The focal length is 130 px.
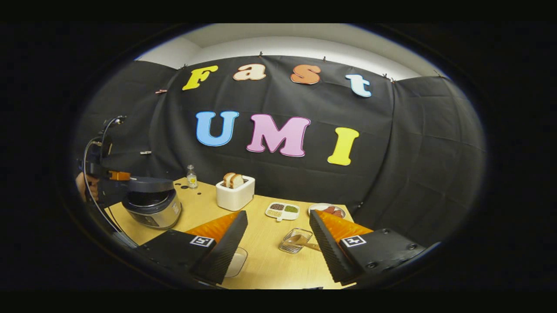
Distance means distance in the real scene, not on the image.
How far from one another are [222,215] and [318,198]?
0.605 meters

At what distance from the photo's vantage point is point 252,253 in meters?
0.342

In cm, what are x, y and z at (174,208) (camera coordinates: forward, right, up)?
(33.2, -38.4, -17.1)

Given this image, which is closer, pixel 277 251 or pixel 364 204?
pixel 277 251

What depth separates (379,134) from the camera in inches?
25.50

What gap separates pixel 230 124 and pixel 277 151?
35.0 cm

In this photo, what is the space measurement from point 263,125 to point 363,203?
0.944 metres

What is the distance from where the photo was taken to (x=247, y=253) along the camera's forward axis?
0.338m

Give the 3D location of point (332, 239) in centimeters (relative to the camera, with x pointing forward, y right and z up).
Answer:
(8.0, 4.2, -6.4)

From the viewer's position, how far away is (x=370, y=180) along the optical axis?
0.755 m

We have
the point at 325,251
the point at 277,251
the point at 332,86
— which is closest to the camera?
the point at 325,251

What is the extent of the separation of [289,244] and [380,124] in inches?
36.96

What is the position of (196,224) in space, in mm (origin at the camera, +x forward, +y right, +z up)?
(422, -357, -280)

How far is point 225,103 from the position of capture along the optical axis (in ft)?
2.250

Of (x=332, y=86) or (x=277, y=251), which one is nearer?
(x=277, y=251)

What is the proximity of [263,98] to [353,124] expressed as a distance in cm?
56.2

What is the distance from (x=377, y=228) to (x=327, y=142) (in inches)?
31.81

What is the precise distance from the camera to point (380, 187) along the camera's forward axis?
69.1cm

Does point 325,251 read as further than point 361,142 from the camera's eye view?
No

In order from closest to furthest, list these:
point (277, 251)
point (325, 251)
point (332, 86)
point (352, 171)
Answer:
point (325, 251) < point (277, 251) < point (332, 86) < point (352, 171)

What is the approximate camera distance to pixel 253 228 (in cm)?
49.2

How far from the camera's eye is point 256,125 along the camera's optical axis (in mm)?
721

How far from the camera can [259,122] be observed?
713 millimetres
